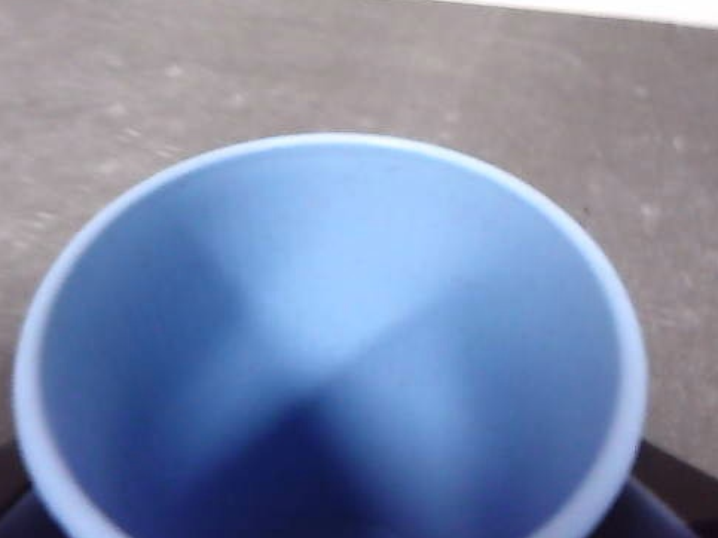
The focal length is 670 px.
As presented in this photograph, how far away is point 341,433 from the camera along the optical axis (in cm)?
13.9

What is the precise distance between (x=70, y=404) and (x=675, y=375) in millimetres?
348

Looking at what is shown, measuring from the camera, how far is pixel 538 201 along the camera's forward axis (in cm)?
9.4

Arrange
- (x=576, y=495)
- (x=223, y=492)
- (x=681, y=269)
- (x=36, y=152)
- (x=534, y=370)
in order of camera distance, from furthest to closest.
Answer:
(x=36, y=152)
(x=681, y=269)
(x=223, y=492)
(x=534, y=370)
(x=576, y=495)

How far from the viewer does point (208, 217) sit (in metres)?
0.11

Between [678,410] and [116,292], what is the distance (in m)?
0.33

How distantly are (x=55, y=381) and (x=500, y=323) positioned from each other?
0.214 ft

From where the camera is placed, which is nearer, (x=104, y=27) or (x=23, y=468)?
(x=23, y=468)

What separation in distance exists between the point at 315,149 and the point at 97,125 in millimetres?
493

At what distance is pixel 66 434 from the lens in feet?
0.25

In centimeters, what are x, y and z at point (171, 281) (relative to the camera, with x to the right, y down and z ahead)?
(-3.0, 0.2, 10.5)

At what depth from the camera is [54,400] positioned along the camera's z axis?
0.248 ft

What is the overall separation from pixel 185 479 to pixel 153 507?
11 millimetres

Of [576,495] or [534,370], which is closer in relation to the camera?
[576,495]

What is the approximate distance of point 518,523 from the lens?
3.96 inches

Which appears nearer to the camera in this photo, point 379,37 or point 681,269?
point 681,269

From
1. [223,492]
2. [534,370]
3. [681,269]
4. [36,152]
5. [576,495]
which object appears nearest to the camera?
[576,495]

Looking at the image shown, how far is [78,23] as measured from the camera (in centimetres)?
66.9

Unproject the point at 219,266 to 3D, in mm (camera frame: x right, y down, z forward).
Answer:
(-23, 0, 112)

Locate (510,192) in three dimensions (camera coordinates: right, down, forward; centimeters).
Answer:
(2.2, -1.1, 9.6)

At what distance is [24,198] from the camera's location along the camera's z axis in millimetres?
479

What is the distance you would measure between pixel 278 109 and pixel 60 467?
509 millimetres

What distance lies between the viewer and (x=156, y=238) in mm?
100
